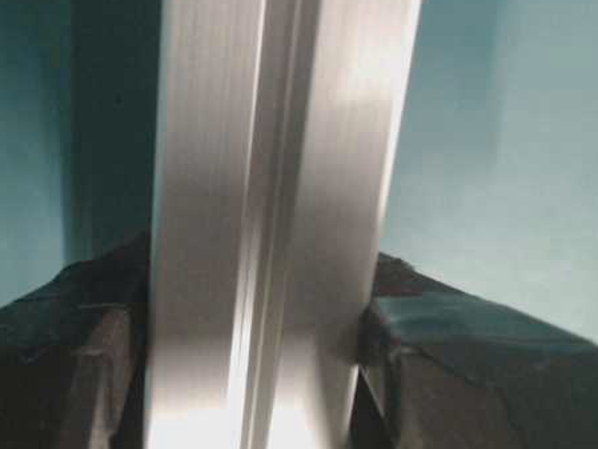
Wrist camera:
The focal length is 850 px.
7cm: is the point at (41, 179) farther than that from the camera? (Y/N)

Y

For this image, determine the depth of the rail located at (287, 97). In cm, please. Roughly is fine.

11

how far apart the rail located at (287, 97) and the point at (181, 300)
In cm, please. Roughly is fine.

3

What's the camera's distance to the point at (465, 275)? In cm, please. Roughly is fine.

18

How much is the distance from the point at (236, 55) to the point at (41, 179)? In cm, please. Roughly is fine.

7

Give me the depth of the point at (524, 79). In cm, please. Roughly is fine.

16

How much distance separates the camera from the point at (236, 55)? In cm, please. Roughly is fine.

10

